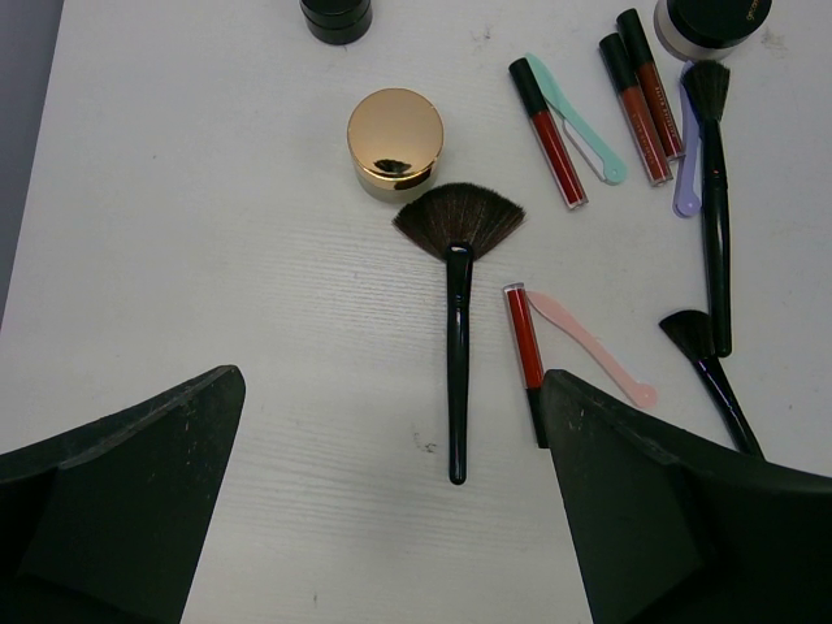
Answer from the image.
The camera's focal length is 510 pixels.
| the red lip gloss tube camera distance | 31.3 centimeters |
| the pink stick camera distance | 32.1 centimeters |
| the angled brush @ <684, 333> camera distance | 31.6 centimeters |
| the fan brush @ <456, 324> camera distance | 31.3 centimeters |
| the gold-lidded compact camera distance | 28.5 centimeters |
